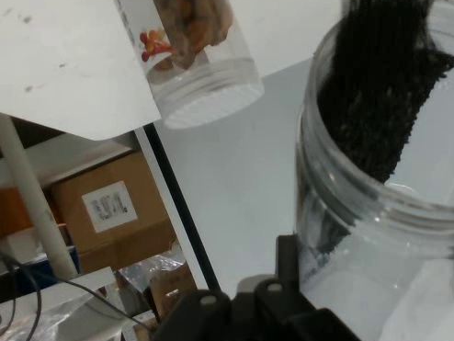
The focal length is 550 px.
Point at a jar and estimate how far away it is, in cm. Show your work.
Pixel: (176, 14)
Edge pixels: (137, 56), (234, 16)
Size in pixels = sqrt((234 - 137)^2 + (56 - 16)^2) = 105 px
Physical size ≈ 6.1 cm
Depth = focal length * physical size / size in pixels = 550 * 6.1 / 105 = 32.0 cm
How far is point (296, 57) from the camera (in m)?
0.755
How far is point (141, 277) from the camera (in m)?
1.450
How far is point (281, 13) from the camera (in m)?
0.577
